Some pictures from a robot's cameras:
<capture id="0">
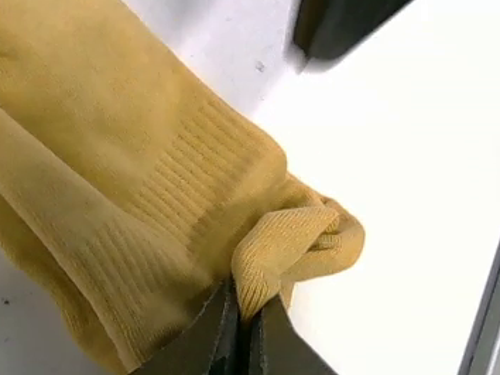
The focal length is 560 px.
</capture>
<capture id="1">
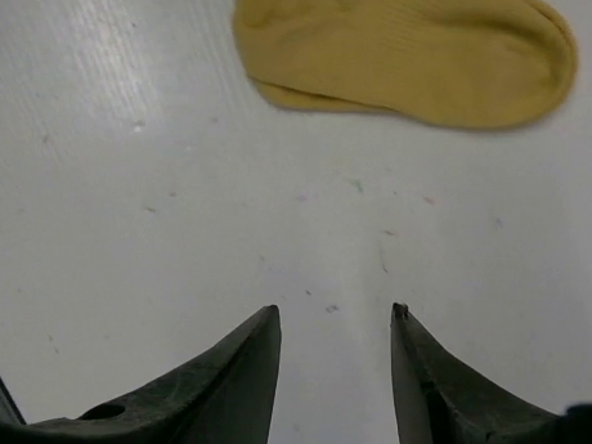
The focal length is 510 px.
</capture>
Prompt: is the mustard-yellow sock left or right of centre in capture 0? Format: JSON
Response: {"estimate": "left"}

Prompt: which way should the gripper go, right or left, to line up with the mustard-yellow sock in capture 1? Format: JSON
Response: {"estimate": "right"}

